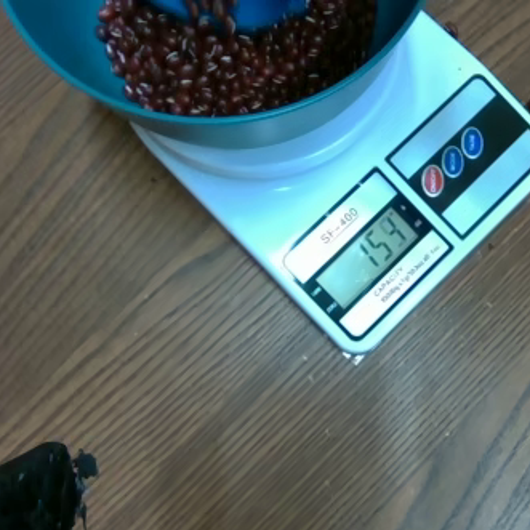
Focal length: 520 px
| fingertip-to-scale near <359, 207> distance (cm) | 17.7 |
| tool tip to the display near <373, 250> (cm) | 16.8 |
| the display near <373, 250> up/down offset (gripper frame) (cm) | 2.2 down |
